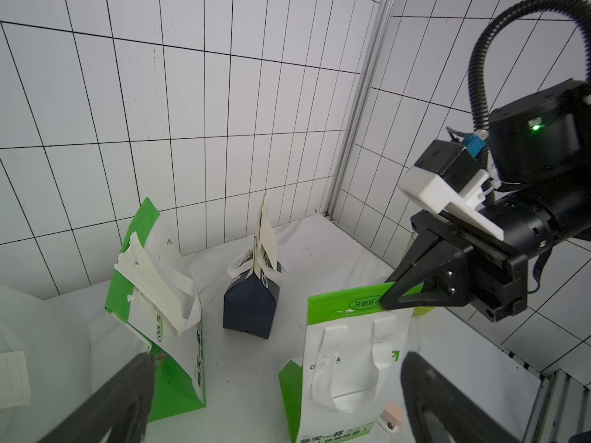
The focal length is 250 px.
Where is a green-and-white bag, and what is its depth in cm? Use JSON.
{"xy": [151, 299], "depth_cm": 31.1}
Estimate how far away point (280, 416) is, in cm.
41.2
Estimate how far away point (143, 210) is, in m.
0.362
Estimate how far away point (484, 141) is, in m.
0.193
